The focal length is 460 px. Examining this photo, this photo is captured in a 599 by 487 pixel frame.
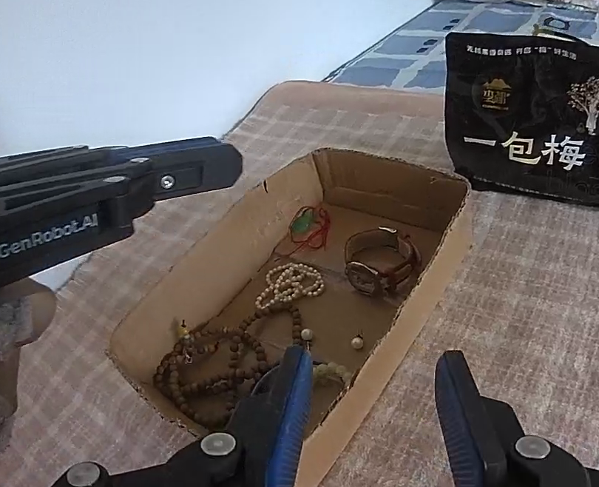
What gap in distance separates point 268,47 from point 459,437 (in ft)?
2.227

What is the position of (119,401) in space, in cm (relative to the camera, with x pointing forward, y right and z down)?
(34.2, -15.3, 12.9)

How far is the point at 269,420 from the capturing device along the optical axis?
0.091 meters

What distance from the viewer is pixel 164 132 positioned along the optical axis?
565 mm

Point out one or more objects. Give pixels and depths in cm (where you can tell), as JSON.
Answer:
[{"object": "black snack bag", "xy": [578, 133], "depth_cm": 33.0}, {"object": "open cardboard box", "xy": [441, 274]}, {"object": "wristwatch", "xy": [382, 259]}, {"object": "white bead string", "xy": [290, 281]}]

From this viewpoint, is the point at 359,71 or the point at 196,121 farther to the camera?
the point at 359,71

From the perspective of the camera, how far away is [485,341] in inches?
11.47

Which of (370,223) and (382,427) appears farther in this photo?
(370,223)

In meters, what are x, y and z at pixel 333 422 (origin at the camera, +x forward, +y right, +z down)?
(0.227, 0.016, 0.095)

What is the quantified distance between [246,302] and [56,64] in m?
0.332

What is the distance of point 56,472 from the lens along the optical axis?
0.304 metres

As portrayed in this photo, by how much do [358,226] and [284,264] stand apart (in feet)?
0.247

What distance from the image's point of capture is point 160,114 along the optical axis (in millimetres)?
550

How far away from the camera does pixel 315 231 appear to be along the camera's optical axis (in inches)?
16.43

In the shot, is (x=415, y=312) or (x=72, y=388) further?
(x=72, y=388)

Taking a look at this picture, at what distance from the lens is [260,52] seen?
25.83 inches

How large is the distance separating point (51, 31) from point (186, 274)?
315 mm

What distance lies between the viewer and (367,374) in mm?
243
